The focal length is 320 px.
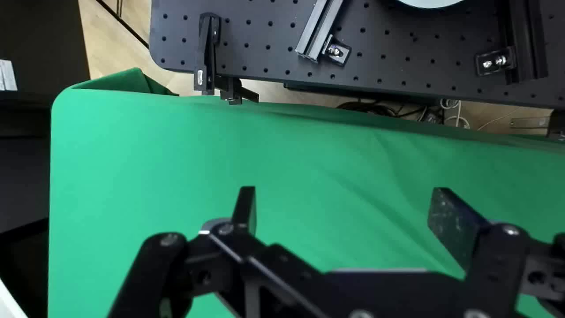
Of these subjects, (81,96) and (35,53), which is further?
(35,53)

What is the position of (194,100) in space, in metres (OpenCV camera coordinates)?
(-0.175, -0.119, 0.634)

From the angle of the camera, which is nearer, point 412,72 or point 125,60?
point 412,72

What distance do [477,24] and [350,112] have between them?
265 millimetres

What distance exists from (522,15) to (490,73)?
68 millimetres

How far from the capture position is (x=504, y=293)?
78 millimetres

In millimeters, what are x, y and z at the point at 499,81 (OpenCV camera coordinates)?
(265, -98, 400)

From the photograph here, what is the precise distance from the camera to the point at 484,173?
540 millimetres

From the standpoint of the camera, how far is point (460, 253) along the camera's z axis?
5.24 inches

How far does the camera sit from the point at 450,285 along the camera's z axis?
9.0cm

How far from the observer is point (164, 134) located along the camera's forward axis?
641 millimetres

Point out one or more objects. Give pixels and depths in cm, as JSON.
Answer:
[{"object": "black perforated base plate", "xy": [265, 49], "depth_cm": 45.6}, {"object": "green cloth", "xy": [154, 176], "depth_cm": 65.8}]

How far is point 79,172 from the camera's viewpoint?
2.252 ft

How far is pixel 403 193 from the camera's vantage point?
570 mm

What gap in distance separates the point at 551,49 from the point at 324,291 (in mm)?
465

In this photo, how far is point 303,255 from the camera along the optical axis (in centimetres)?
62.3

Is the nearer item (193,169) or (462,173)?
(462,173)

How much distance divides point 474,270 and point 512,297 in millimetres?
12
